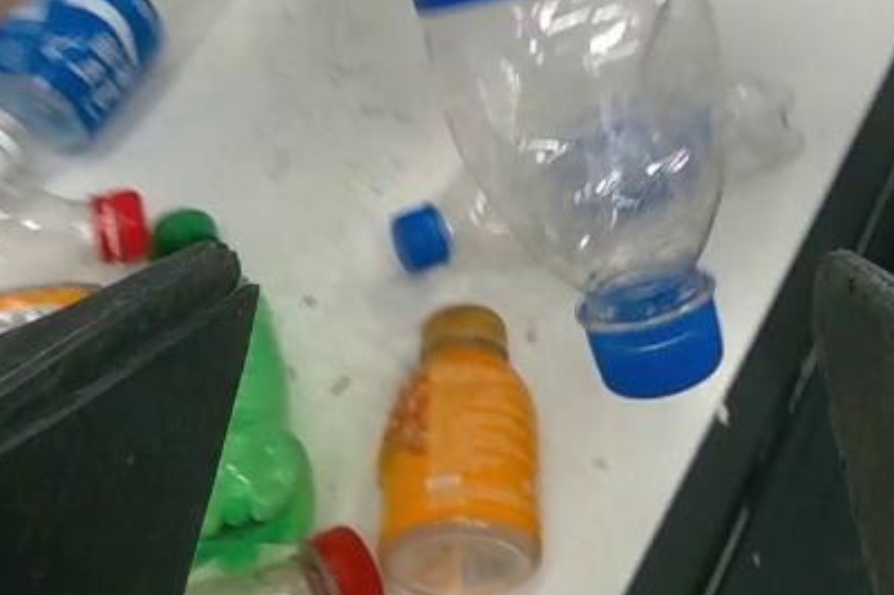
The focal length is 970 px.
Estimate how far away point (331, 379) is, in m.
0.441
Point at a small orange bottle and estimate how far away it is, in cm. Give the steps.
Location: (461, 535)
Endpoints: (381, 454), (537, 454)
Size in the image = 537 - 381 = 156 px
True size ≈ 6.1 cm
Depth = focal length × true size / size in the image = 970 × 6.1 / 156 = 37.9 cm
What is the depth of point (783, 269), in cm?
54.4
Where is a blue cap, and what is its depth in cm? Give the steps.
Location: (658, 359)
Endpoints: (602, 375), (718, 326)
Size in the image = √((718 - 602)² + (375 - 326)²) = 126 px
True size ≈ 2.8 cm
Depth = focal length × true size / size in the image = 970 × 2.8 / 126 = 21.6 cm
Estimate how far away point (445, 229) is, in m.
0.455
